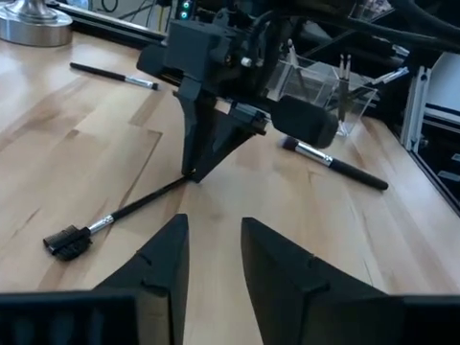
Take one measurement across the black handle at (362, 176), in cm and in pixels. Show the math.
Real size: about 7.2 cm
Edges: (331, 163), (387, 188)
Apparent size = sqrt((387 - 331)^2 + (188 - 163)^2) = 61 px
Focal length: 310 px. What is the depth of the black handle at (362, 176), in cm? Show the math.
Depth = focal length * real size / apparent size = 310 * 7.2 / 61 = 36.6 cm
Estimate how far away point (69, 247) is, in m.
0.202
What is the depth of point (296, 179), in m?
0.354
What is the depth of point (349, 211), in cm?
32.8
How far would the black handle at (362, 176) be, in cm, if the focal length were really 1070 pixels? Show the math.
Depth = focal length * real size / apparent size = 1070 * 7.2 / 61 = 126.3 cm
